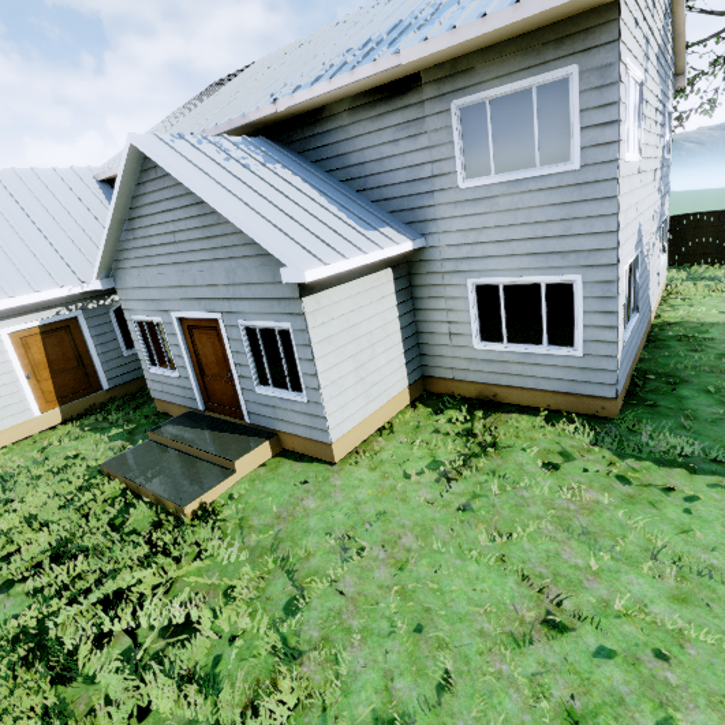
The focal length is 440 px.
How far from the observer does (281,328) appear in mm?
7146

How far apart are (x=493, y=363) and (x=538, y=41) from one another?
5.24 metres

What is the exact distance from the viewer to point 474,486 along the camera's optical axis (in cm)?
642

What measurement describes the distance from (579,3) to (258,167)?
5.57 metres

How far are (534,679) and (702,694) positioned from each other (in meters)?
1.28

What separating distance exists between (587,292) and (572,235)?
952 millimetres

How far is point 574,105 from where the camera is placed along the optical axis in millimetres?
6013

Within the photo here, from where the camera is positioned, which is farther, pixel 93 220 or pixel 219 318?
pixel 93 220

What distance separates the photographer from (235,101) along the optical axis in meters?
10.6

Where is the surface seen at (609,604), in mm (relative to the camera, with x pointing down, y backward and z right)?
(2389, -4364, 2464)

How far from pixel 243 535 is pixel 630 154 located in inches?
333

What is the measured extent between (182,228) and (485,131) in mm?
5494

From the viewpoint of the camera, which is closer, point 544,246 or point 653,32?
point 544,246

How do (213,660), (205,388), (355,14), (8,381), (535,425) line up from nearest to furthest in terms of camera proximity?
(213,660) < (535,425) < (205,388) < (8,381) < (355,14)

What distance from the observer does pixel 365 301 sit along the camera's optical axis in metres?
7.76

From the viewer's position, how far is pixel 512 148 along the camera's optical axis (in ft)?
22.2

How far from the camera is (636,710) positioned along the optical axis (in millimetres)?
3511

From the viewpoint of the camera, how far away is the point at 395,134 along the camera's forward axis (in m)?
7.85

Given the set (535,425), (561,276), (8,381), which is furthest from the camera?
(8,381)

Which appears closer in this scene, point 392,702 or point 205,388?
point 392,702

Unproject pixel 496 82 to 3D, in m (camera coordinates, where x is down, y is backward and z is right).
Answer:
(-4.39, -6.52, 2.10)

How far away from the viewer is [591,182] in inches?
245

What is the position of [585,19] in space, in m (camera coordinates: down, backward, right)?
(-4.67, -5.57, 3.03)
